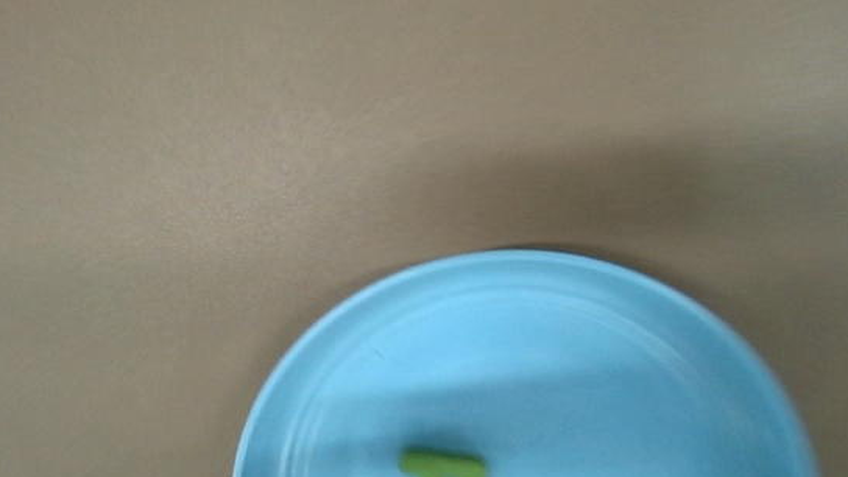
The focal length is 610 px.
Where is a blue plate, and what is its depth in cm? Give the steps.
Position in the image: (565, 368)
Edges: (237, 461), (812, 461)
Span in the image = 812 - 237 = 575 px
Physical span: about 18.9 cm
Depth = focal length * physical span / span in the image = 610 * 18.9 / 575 = 20.1 cm
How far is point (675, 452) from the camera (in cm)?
21.6
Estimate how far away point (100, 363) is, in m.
0.233
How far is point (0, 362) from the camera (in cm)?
23.6
